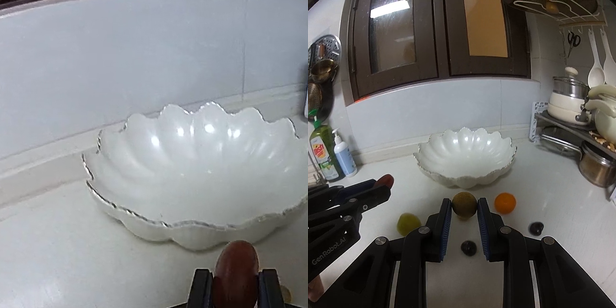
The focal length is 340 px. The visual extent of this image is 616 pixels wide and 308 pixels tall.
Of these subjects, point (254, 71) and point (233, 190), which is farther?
point (254, 71)

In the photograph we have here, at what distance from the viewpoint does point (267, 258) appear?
0.321 m

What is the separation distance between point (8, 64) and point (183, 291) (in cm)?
34.1

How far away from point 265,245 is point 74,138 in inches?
11.81

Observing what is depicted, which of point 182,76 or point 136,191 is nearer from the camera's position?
point 136,191

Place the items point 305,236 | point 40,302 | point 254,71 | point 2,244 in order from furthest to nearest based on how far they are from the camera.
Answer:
1. point 254,71
2. point 2,244
3. point 305,236
4. point 40,302

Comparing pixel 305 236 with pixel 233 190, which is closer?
pixel 305 236

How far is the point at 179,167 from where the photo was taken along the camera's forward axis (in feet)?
1.570

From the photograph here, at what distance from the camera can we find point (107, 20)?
43.2 cm

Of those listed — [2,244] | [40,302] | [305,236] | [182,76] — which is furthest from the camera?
[182,76]

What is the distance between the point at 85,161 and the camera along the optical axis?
0.393m

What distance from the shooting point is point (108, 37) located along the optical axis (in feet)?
1.457

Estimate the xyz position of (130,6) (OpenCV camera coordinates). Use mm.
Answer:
(-41, -202, 437)

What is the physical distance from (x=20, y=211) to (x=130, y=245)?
0.178 m

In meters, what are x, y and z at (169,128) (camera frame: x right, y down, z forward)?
(0.022, -0.037, 0.504)

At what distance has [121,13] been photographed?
43.6 centimetres

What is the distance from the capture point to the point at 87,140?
1.602 feet

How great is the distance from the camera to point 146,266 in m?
0.333

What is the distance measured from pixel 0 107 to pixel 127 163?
19.3 centimetres

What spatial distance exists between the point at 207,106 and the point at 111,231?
9.68 inches

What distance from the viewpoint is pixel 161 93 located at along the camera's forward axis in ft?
1.695

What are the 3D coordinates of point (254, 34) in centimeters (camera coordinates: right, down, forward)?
(16.2, -20.8, 53.8)

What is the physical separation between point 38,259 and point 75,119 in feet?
0.662
